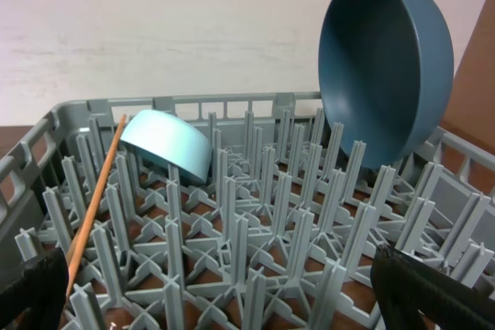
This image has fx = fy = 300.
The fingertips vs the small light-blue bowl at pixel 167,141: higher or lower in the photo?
lower
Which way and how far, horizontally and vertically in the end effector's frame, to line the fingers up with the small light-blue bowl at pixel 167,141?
left: 0.057 metres and down: 0.036 metres
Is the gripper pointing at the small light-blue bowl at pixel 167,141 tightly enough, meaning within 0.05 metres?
no
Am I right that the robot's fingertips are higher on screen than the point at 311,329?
yes
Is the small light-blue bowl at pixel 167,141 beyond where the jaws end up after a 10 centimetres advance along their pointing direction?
yes
